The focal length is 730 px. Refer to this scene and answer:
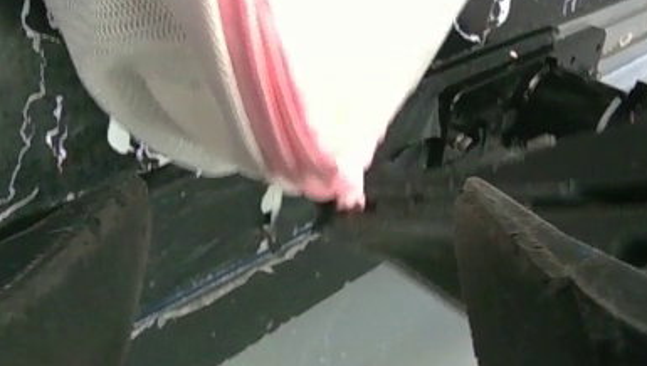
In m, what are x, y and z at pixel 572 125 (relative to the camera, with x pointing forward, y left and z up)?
(0.454, -0.155, 0.037)

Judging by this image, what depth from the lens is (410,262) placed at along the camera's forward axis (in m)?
0.209

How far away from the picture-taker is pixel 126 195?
0.447 ft

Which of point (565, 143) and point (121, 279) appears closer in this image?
point (121, 279)

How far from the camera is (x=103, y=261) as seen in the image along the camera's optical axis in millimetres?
121

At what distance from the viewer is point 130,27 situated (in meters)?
0.156

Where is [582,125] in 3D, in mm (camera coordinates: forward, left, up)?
(449, -160, 36)

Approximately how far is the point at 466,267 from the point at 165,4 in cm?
8.1

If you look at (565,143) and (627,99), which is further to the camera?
(627,99)

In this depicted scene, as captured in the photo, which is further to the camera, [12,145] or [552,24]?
[552,24]

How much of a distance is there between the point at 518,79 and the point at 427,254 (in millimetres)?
289

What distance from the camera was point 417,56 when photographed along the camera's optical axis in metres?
0.209

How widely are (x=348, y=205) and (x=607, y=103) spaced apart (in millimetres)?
304

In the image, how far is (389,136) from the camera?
0.396 metres

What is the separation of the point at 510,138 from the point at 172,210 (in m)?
0.269

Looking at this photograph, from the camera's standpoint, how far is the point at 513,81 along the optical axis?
1.506ft

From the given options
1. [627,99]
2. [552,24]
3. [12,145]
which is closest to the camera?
[12,145]

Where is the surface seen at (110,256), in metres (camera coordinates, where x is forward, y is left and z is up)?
(0.124, 0.036, -0.012)

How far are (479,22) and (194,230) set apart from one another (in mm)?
206

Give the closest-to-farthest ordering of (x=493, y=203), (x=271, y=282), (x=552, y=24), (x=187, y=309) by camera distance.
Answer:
(x=493, y=203)
(x=187, y=309)
(x=271, y=282)
(x=552, y=24)

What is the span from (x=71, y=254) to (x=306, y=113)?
73 millimetres

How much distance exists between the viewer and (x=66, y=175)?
25.3cm

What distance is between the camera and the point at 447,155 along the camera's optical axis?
17.50 inches
